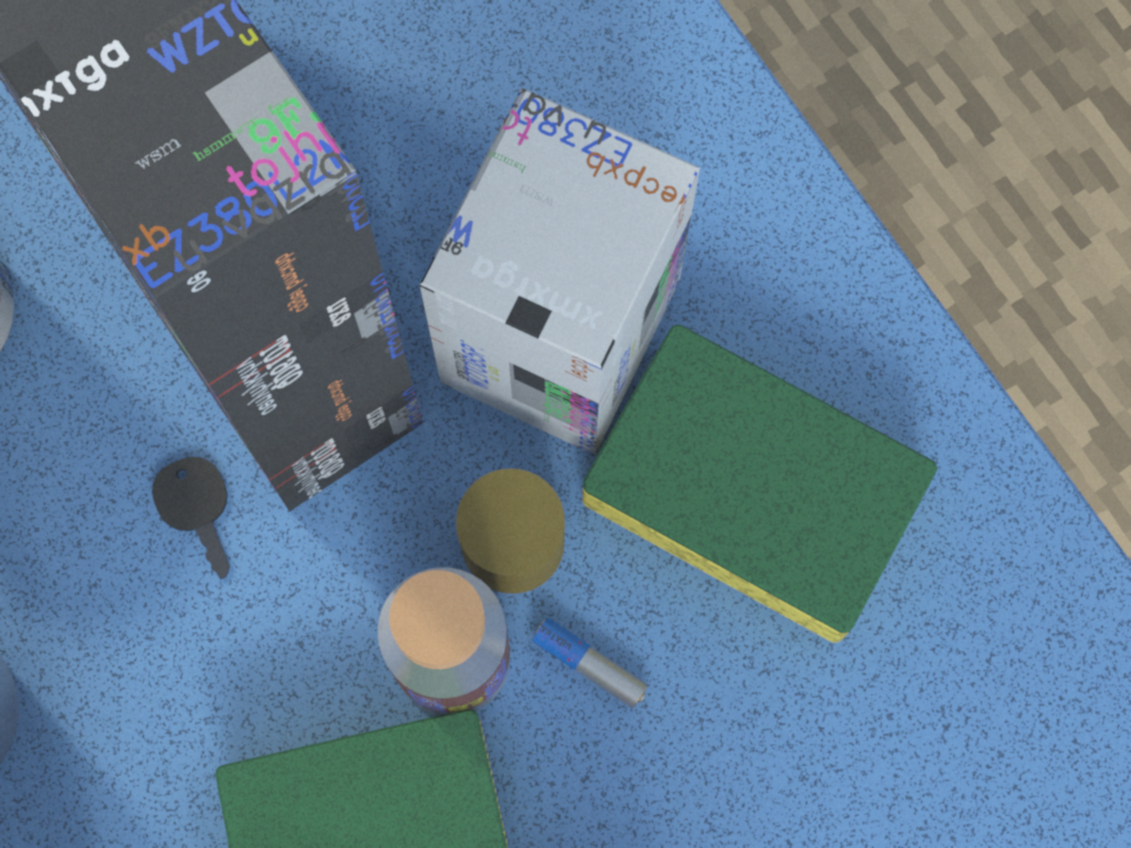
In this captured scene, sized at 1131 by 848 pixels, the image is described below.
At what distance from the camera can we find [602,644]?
795 millimetres

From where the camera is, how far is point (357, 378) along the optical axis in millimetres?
707

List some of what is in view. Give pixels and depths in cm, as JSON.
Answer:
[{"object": "cylinder", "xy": [511, 530], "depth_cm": 76.3}, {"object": "bottle", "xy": [445, 640], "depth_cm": 69.1}]

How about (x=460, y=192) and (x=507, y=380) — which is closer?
(x=507, y=380)

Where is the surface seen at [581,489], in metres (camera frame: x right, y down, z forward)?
(0.006, 0.024, 0.808)

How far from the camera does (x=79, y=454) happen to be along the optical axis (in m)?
0.811

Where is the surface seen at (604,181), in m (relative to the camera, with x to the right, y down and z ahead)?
(0.013, -0.078, 0.701)

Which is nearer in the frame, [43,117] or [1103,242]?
[43,117]

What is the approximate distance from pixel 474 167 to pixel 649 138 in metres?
0.068

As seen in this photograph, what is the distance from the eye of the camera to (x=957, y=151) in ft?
5.665

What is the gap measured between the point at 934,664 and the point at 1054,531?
6.7cm

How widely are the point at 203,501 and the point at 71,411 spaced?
0.203ft

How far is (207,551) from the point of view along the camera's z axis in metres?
0.800

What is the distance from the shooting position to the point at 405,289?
826 mm

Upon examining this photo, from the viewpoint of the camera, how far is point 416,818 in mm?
750

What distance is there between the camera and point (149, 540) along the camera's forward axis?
803 mm

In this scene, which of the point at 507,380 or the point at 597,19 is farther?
the point at 597,19

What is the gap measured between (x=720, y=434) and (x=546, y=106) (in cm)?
14.3
